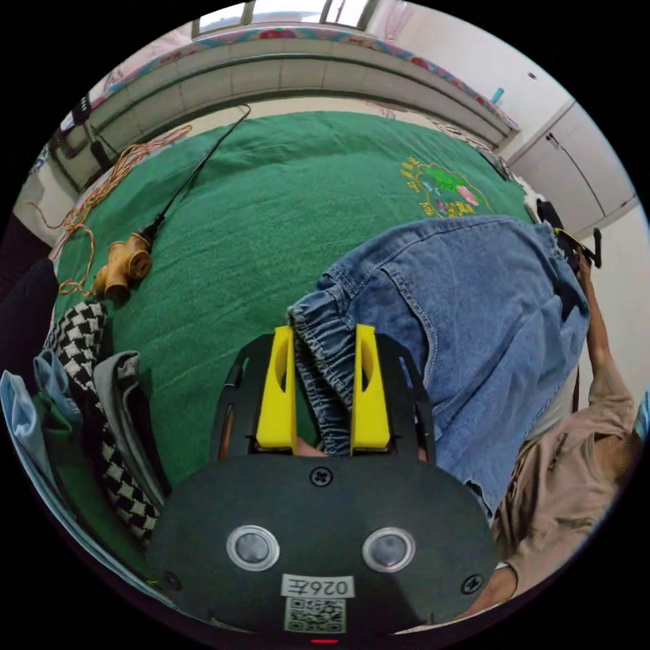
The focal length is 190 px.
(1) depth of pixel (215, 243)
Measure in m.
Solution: about 0.200 m
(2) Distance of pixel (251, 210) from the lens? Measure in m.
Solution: about 0.215 m
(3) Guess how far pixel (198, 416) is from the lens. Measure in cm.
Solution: about 16.7 cm
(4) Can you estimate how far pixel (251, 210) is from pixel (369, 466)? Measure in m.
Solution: about 0.285 m
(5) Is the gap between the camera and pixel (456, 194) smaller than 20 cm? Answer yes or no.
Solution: no
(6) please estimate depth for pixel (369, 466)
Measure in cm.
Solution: about 4.9 cm
